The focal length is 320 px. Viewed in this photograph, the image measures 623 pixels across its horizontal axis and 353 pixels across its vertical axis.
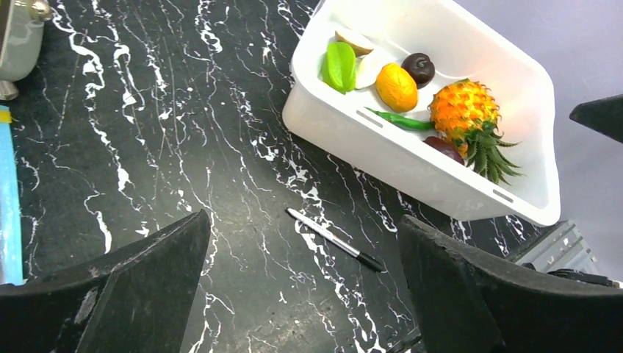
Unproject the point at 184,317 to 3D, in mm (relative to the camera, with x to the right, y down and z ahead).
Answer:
(-47, 53, 122)

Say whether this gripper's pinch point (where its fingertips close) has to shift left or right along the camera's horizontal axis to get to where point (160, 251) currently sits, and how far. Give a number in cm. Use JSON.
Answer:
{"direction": "left", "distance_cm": 4.5}

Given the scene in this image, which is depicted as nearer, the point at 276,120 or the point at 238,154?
the point at 238,154

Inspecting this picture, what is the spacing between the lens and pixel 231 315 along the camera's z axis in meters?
0.37

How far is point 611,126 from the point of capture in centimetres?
24.7

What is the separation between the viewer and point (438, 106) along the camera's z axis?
21.31 inches

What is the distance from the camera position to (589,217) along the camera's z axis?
0.65 m

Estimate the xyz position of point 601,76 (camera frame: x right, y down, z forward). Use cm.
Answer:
(52.9, -18.4, 56.2)

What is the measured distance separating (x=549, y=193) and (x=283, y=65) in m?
0.45

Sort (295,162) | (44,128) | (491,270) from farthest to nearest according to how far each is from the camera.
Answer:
(295,162), (44,128), (491,270)

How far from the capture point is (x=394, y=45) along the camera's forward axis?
59.6 centimetres

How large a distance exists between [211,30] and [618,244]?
85.9cm

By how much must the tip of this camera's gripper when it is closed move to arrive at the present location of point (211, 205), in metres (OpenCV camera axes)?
(-0.119, 0.014, 0.257)

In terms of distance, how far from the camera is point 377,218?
497 mm

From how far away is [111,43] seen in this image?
424mm

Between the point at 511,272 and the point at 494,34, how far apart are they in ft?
1.93

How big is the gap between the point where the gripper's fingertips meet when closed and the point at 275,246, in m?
0.28

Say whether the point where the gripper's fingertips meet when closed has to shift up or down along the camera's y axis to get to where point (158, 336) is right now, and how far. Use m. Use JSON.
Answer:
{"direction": "down", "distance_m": 0.031}

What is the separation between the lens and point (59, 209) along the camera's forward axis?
0.34m

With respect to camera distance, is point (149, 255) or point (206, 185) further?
point (206, 185)

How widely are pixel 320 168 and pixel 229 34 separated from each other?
10.23 inches

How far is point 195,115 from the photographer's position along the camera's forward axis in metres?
0.44

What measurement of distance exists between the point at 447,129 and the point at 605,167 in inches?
13.37

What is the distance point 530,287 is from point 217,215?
0.38 meters

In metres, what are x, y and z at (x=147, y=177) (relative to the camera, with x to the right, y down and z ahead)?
(-0.194, -0.002, 0.387)

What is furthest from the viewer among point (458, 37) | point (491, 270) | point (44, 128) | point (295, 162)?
point (458, 37)

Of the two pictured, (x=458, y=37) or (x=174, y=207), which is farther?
(x=458, y=37)
